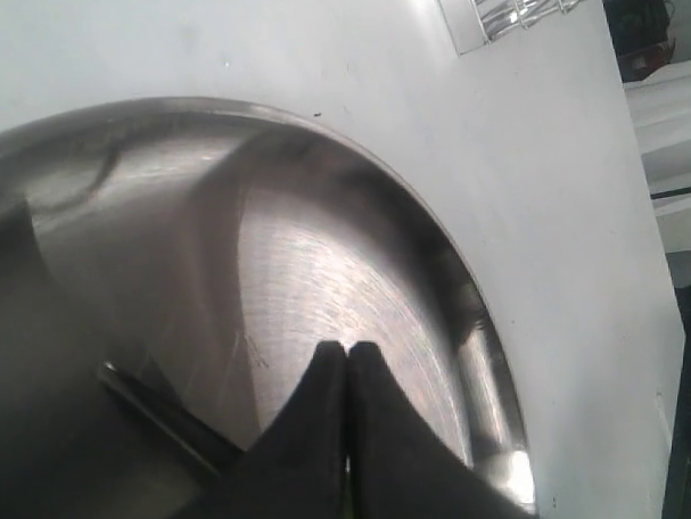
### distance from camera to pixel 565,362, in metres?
about 0.3 meters

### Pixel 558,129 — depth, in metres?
about 0.4 meters

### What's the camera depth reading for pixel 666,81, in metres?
about 2.1 meters

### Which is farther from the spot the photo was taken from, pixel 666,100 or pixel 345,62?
pixel 666,100

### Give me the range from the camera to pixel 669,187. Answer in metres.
about 2.6 meters

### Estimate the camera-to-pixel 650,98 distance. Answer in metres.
about 2.1 meters

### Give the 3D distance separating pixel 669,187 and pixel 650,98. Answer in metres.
about 0.6 meters

